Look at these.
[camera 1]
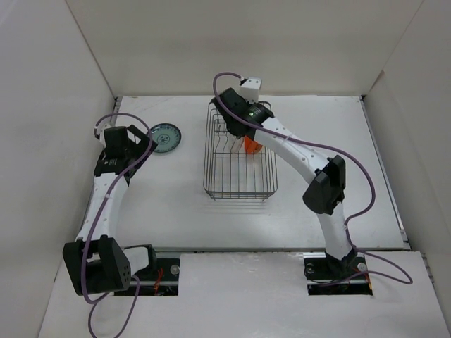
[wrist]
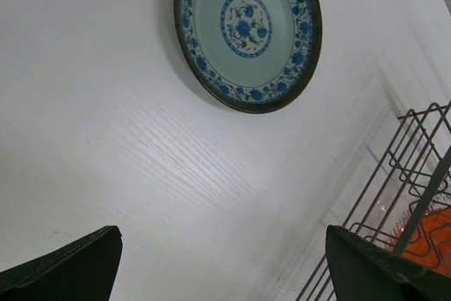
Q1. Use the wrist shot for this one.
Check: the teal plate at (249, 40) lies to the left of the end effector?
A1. No

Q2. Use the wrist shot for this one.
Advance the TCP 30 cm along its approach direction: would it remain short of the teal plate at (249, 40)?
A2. No

